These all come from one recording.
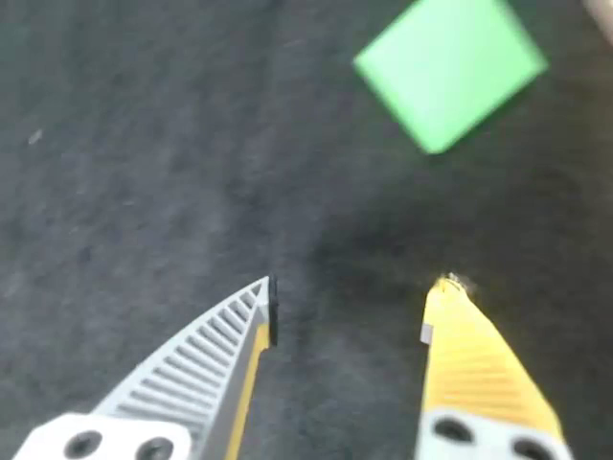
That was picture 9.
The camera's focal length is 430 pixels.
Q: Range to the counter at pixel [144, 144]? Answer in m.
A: 0.134 metres
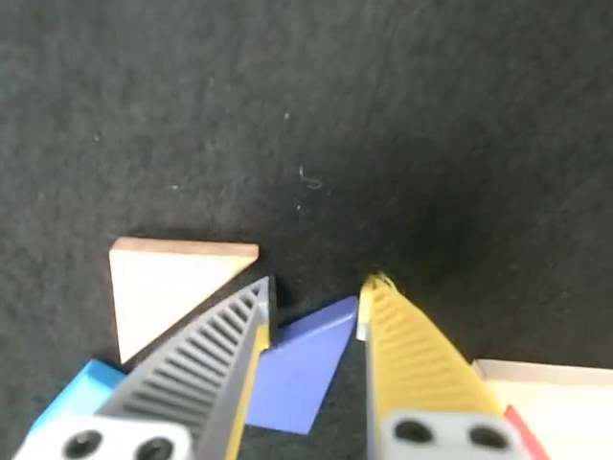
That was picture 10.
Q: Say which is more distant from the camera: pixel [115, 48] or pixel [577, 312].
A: Pixel [577, 312]
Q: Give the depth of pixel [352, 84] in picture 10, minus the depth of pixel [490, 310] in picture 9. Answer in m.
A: -0.048 metres
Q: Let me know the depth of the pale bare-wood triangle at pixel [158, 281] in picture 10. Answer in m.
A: 0.102 metres
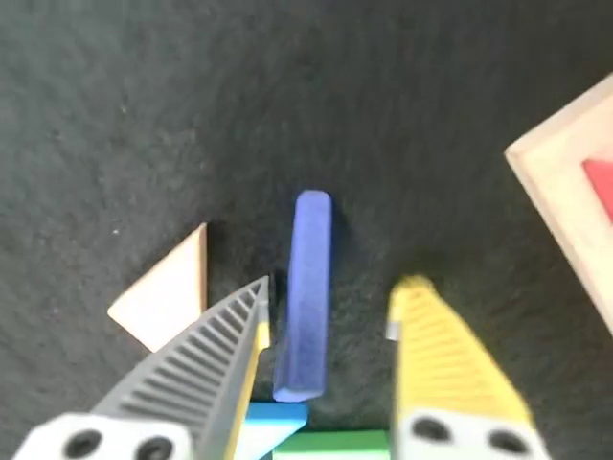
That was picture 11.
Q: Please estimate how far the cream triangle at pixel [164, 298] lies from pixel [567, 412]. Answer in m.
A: 0.114 metres
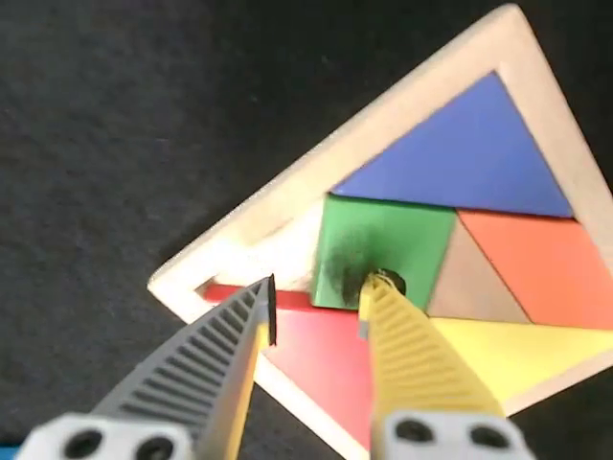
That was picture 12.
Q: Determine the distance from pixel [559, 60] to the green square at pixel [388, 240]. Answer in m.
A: 0.057 metres
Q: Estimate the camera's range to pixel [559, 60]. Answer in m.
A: 0.097 metres
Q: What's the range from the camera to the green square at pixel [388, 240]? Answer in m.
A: 0.119 metres
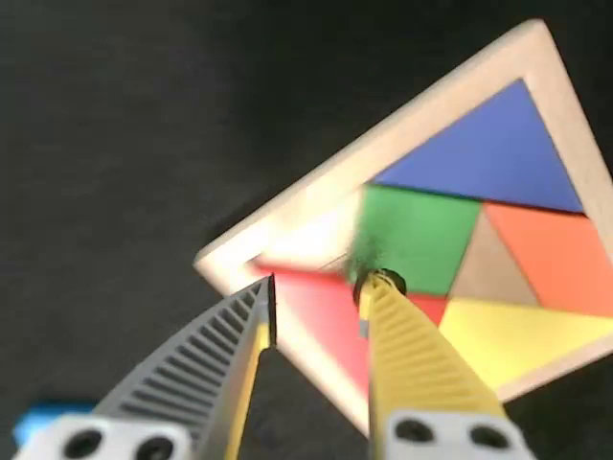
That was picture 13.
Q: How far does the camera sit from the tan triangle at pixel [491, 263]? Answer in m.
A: 0.139 metres
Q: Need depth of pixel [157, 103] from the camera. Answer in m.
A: 0.115 metres
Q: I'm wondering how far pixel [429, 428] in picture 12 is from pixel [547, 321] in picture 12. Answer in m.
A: 0.081 metres
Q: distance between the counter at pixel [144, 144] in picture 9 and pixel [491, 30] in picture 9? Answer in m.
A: 0.104 metres
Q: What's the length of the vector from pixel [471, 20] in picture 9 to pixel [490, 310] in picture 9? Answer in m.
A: 0.086 metres
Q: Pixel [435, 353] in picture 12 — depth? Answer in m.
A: 0.094 metres
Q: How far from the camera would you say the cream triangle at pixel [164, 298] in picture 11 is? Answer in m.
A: 0.108 metres
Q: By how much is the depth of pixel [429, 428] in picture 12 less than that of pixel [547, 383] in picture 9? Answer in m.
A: 0.071 metres
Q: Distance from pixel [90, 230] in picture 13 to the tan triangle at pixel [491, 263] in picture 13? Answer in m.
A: 0.126 metres
